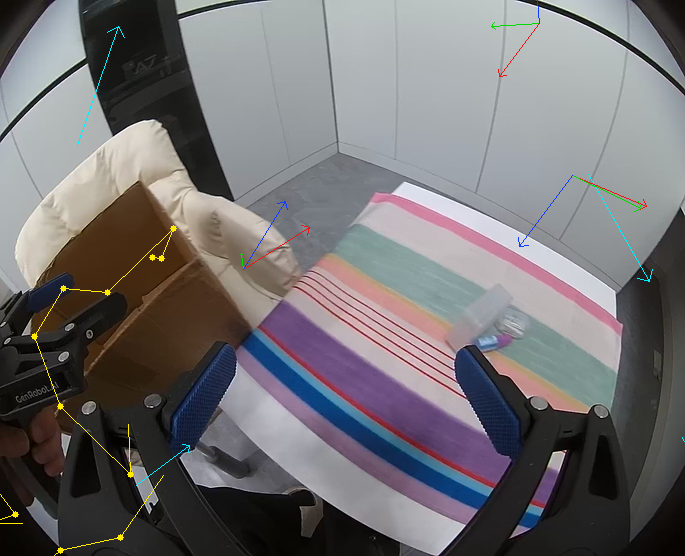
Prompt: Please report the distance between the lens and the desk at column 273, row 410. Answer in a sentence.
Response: It's 11.1 in away.

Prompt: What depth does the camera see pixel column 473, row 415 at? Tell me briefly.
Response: Close to 10.1 in.

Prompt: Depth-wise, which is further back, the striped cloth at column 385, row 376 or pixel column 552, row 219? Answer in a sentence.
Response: It's pixel column 552, row 219.

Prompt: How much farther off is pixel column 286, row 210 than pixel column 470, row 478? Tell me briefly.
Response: Roughly 40.8 in.

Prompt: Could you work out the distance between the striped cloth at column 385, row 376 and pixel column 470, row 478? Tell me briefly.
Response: 6.9 in

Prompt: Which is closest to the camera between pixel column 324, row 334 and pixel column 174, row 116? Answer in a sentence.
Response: It looks like pixel column 324, row 334 is nearer.

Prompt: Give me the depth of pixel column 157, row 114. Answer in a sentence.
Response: The camera is 26.9 in from pixel column 157, row 114.

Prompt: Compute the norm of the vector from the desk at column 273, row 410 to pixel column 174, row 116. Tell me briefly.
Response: Looks like 42.2 in.

